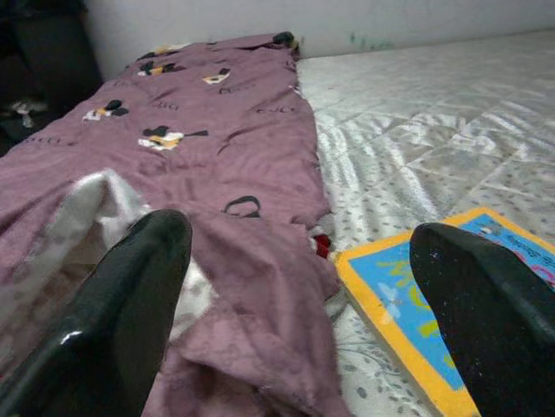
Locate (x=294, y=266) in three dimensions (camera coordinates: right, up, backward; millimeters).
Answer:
(11, -40, -236)

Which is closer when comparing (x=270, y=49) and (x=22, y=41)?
(x=22, y=41)

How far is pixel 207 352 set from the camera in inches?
7.20

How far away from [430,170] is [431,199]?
0.256ft

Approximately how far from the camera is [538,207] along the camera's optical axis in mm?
380

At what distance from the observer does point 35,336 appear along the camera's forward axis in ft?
0.776

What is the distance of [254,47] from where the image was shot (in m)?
1.239

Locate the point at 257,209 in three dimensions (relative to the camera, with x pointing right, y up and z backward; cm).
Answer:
(-2.2, -0.4, -38.3)

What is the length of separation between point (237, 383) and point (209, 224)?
98 millimetres

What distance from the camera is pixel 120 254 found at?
0.072 metres

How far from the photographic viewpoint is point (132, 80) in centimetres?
111.0

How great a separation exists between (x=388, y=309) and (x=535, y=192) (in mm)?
266

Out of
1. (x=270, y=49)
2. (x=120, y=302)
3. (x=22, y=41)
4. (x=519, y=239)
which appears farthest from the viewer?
(x=270, y=49)

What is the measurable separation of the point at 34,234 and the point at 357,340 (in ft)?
0.748

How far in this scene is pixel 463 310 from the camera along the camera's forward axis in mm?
77

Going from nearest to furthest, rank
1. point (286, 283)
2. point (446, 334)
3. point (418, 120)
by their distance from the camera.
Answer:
point (446, 334), point (286, 283), point (418, 120)

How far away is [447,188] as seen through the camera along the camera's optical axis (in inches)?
17.07

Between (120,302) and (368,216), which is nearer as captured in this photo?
(120,302)

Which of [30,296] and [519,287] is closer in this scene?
[519,287]

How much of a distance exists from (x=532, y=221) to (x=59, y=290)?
428 mm

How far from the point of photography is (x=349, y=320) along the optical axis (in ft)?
0.917

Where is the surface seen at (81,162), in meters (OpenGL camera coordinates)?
(-0.338, 0.076, -0.605)

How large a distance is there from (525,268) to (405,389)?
0.196 meters
